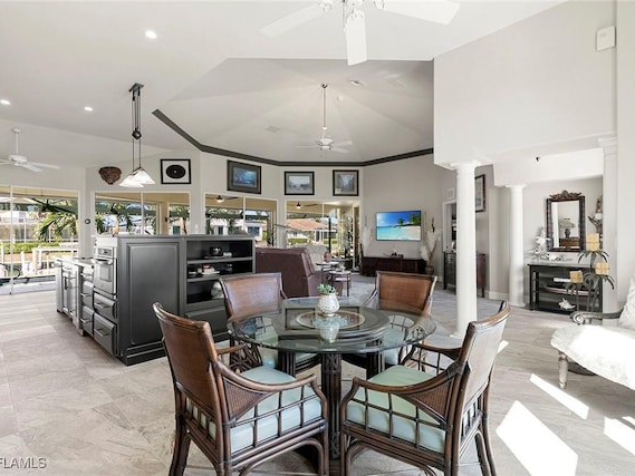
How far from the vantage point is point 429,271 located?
805 cm

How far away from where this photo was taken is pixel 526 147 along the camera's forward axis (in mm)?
3313

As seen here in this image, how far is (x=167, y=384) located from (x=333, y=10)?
3.51m

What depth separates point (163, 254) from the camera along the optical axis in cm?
344

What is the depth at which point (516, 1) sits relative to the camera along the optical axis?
9.97 feet

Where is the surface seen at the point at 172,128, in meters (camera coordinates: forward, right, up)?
(6.29, -2.68, 2.03)

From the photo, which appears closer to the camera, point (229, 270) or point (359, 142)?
point (229, 270)

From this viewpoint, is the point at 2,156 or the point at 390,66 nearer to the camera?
the point at 390,66

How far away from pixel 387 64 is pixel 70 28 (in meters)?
3.77

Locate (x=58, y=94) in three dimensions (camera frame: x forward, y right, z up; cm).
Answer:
(444, -335, 187)

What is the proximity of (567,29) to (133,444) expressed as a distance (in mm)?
4745

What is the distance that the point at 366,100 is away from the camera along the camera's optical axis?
657cm

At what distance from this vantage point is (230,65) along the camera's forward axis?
4.74m

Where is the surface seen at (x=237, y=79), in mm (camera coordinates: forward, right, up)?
(5256, -1245, 2464)

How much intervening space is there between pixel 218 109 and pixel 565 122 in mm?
5391

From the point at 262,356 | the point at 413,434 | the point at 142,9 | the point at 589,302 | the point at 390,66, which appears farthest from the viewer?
the point at 390,66

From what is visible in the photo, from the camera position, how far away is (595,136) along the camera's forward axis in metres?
2.95

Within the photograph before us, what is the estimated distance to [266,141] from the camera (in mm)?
8159

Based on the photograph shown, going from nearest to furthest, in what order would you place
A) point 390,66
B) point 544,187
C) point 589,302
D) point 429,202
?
point 589,302 → point 390,66 → point 544,187 → point 429,202

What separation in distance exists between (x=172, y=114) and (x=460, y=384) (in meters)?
6.31

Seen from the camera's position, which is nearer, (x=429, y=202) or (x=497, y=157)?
(x=497, y=157)

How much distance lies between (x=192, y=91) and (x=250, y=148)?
3.01m

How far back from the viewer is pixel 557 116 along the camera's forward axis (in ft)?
10.2
